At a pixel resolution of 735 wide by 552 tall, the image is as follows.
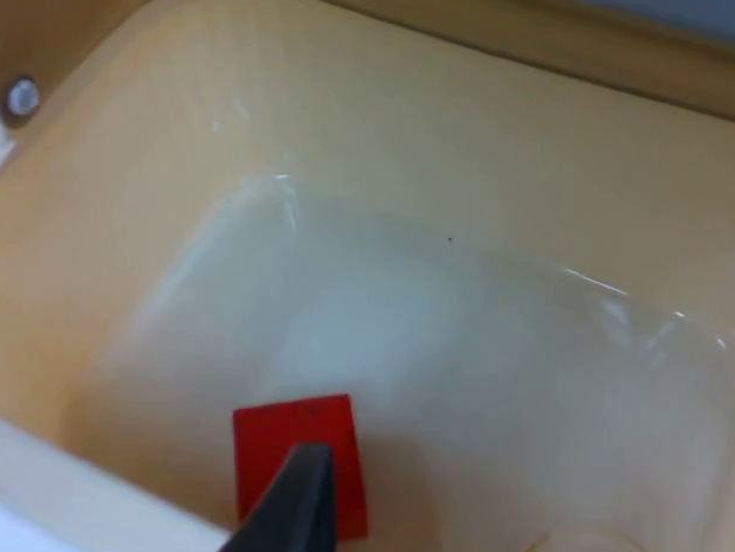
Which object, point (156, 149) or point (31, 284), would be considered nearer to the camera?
point (31, 284)

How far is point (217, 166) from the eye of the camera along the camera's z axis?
1.360ft

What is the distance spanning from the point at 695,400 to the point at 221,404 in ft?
0.792

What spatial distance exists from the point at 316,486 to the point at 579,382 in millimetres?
304

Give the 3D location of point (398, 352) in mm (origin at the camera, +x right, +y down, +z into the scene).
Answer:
(16, 41, 384)

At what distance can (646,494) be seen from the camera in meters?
0.343

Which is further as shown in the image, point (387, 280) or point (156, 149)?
point (387, 280)

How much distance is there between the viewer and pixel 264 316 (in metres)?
0.395

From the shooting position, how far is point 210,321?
39.1 cm

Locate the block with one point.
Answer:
(266, 444)

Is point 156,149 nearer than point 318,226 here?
Yes

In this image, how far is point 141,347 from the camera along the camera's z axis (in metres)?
0.381

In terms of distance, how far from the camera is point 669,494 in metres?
0.343

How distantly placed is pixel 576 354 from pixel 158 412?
8.64 inches

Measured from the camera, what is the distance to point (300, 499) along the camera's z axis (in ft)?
0.304

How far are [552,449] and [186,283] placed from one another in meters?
0.214

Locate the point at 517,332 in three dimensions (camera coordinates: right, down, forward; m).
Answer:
(0.082, 0.031, 0.392)

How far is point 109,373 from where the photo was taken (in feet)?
1.219
